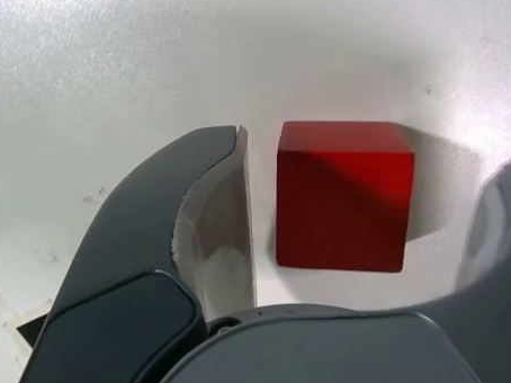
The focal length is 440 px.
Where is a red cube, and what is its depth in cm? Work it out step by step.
Position in the image: (346, 196)
Opposite edges: (277, 194), (411, 198)
Span in the image = √((411 - 277)² + (198 - 194)²) = 134 px
True span ≈ 3.9 cm
Distance = focal length · true span / span in the image = 440 · 3.9 / 134 = 12.8 cm
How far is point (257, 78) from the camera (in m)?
0.164
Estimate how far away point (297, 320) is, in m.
0.061
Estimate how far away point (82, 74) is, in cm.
17.3
